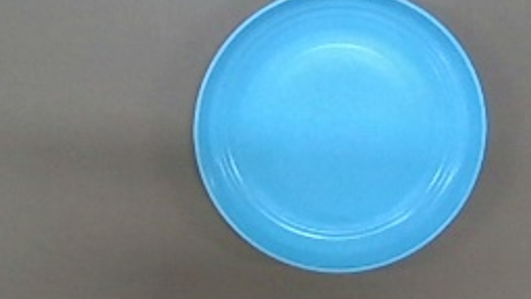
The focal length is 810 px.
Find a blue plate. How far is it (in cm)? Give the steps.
Pixel: (339, 121)
Edge pixels: (196, 128), (486, 128)
Apparent span = 486 − 196 = 290 px
True span ≈ 19.7 cm
Distance = focal length × true span ÷ apparent span = 810 × 19.7 ÷ 290 = 55.0 cm
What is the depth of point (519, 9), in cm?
55.0
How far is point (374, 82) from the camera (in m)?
0.554
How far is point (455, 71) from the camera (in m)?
0.545
